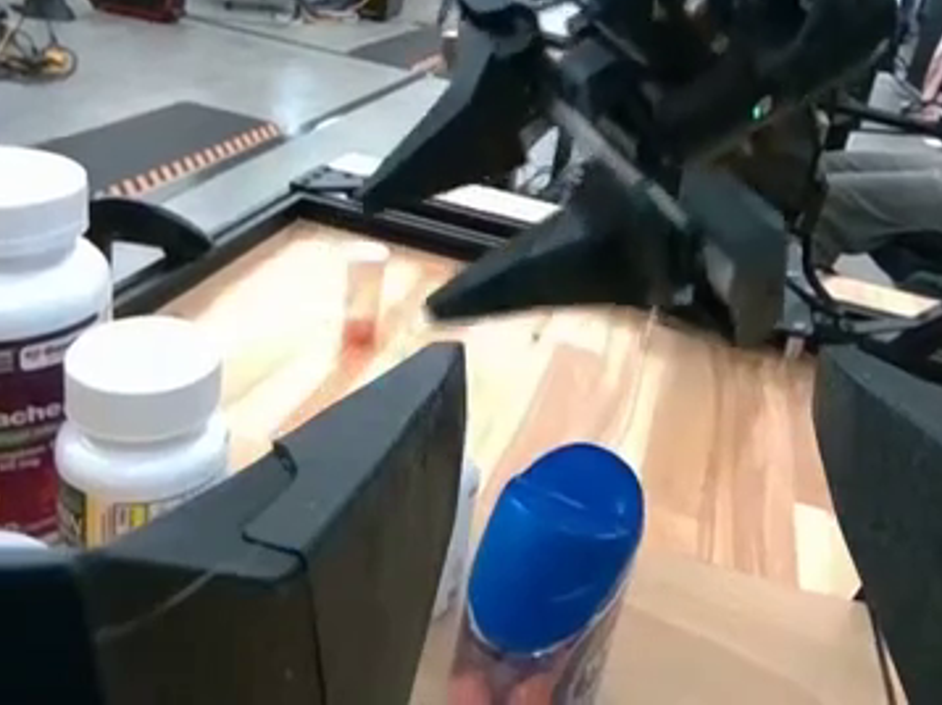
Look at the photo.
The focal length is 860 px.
<question>To retreat from the white bottle at <143, 437>, should a gripper at the image's centre head left or right in the picture?</question>
<answer>Right.</answer>
<question>To push the blue-capped bottle at <564, 530> away from the white bottle at <143, 437>, which side of the blue-capped bottle at <564, 530> does my hand go on, left or right, from the camera's view?</question>
<answer>Left.</answer>
